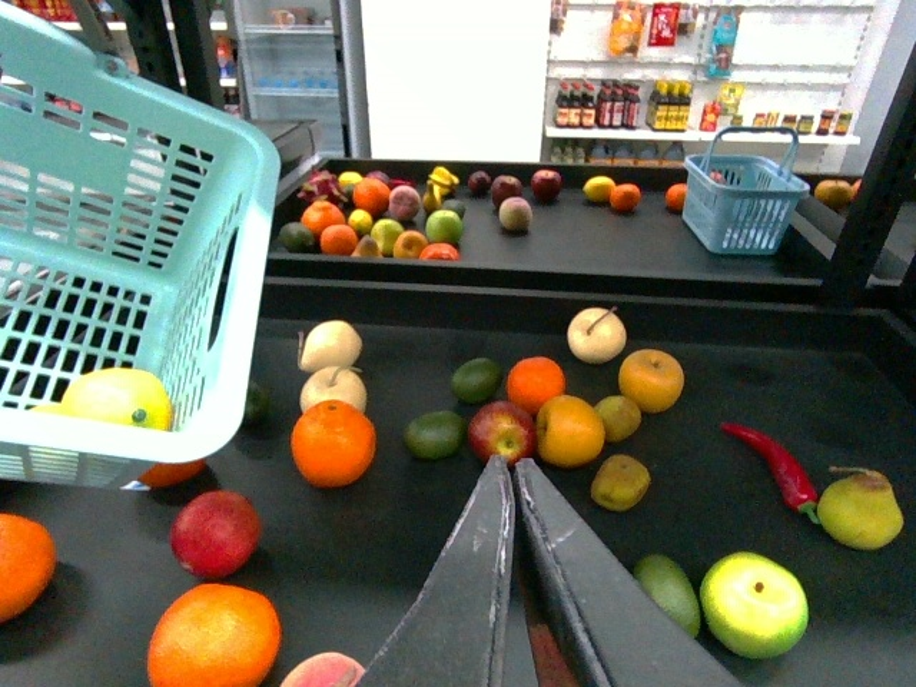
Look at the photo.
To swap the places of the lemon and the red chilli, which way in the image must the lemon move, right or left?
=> right
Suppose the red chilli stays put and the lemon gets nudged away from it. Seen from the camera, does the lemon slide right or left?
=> left
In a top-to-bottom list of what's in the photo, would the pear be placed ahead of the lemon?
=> no
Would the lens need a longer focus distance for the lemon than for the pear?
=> no
